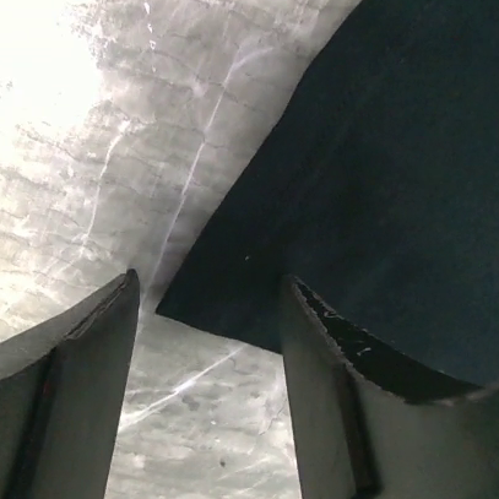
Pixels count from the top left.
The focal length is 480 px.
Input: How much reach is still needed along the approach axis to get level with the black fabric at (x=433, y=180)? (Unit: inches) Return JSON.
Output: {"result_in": 0.7}
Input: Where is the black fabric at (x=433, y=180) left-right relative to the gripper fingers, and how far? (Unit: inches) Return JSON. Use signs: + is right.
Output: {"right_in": 2.6}
